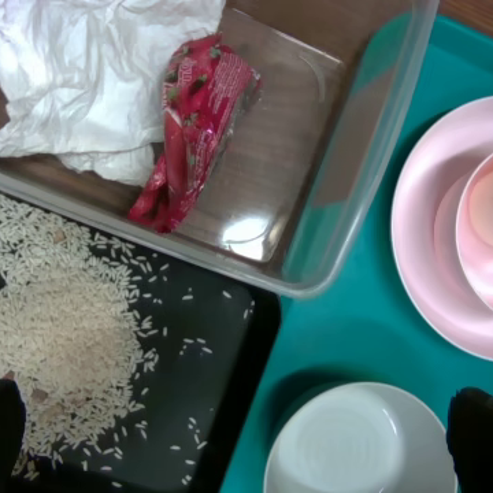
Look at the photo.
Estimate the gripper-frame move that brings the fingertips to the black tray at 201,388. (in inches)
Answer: left: 0.9; down: 5.7; forward: 6.2
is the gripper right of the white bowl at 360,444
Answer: no
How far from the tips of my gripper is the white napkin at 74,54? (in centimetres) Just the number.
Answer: 24.1
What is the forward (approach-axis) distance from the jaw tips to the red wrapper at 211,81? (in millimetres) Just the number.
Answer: 206
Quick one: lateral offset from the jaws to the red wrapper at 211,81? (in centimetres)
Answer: left: 1.5
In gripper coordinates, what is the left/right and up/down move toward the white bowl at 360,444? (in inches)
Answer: right: 3.4; down: 7.3
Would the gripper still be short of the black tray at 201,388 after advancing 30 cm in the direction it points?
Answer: no
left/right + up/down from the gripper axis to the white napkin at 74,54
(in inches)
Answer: left: 3.8; up: 2.4
